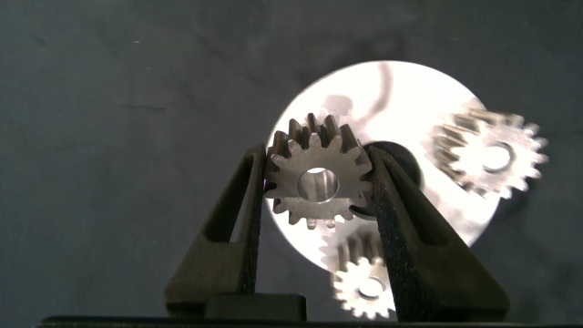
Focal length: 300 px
camera proximity the white carrier disc at [392, 87] vs the point at [159, 110]: white carrier disc at [392, 87]
camera proximity the point at [436, 183] vs the point at [472, 306]: point at [472, 306]
camera proximity the point at [433, 254] vs the point at [25, 53]: point at [433, 254]
